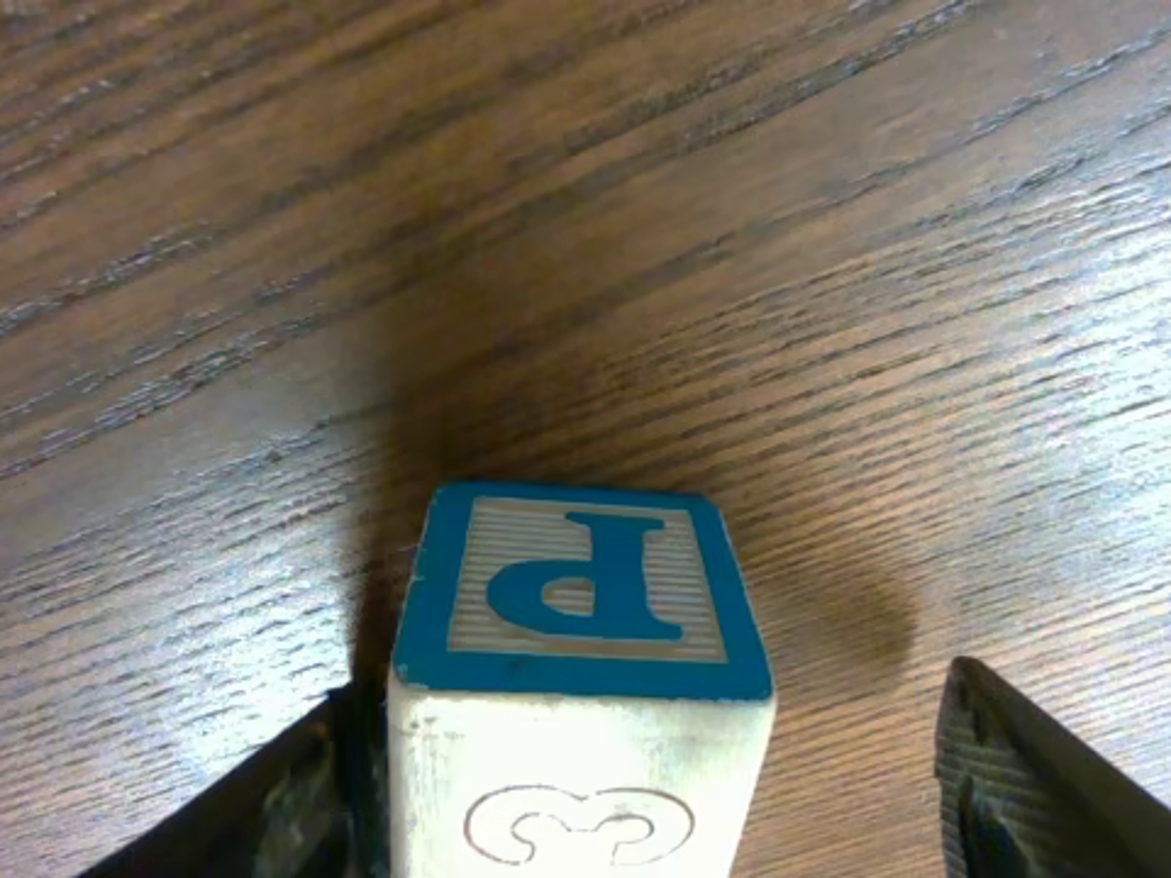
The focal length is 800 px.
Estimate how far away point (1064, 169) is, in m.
0.073
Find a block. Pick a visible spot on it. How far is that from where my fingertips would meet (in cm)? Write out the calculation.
Where the fingertips would meet: pixel (636, 722), depth ≈ 9.5 cm
Block: pixel (584, 703), depth ≈ 6.1 cm
Forward = object depth - fingertip depth = 6.1 - 9.5 = -3.4 cm
Right of the fingertips ≈ -0.4 cm
Down from the fingertips ≈ -1.3 cm
Distance = sqrt(forward^2 + right^2 + down^2) = sqrt((-3.4)^2 + (-0.4)^2 + (-1.3)^2) = 3.7 cm
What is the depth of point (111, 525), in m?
0.082
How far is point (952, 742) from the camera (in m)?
0.098
